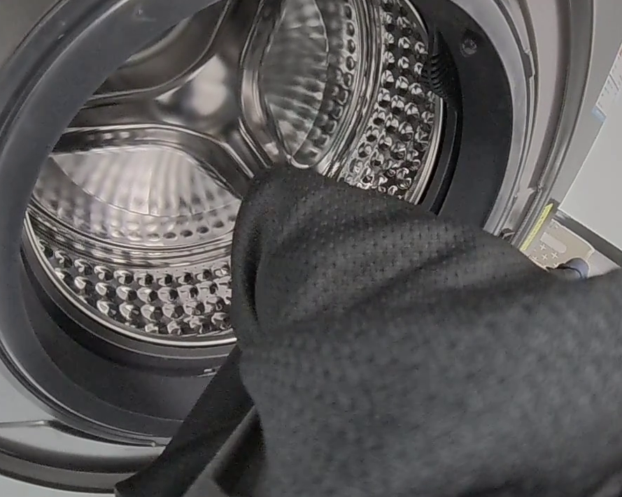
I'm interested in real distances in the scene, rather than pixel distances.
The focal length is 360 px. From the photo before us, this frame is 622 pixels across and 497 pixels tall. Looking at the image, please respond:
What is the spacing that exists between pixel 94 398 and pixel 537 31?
31.6 cm

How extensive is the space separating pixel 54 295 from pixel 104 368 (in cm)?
5.3

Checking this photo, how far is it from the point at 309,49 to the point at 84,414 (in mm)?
424

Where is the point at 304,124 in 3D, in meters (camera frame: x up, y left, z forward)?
(0.167, 0.009, 0.474)

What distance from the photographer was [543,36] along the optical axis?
0.166 metres

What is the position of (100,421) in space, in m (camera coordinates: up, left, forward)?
(-0.097, 0.112, 0.177)

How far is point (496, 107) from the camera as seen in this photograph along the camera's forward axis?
0.632 ft

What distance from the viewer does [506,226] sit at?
11.44 inches

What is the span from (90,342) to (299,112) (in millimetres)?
366

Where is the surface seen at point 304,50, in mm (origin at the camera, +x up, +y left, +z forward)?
(240, 11, 400)

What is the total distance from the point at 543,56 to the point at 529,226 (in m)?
0.168

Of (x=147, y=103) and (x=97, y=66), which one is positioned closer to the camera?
(x=97, y=66)

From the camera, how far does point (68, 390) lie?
155mm

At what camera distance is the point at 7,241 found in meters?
0.096

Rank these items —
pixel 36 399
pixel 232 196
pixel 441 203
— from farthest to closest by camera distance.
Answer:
pixel 232 196 → pixel 441 203 → pixel 36 399

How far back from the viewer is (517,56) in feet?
0.506

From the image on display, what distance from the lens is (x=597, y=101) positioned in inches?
9.37

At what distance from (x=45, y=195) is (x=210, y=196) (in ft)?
0.660

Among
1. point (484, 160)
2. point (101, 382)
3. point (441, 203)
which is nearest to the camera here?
point (101, 382)

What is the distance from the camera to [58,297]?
0.617 feet

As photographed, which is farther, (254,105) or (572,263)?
(572,263)

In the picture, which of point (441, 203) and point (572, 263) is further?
point (572, 263)

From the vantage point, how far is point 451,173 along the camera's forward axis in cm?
28.3
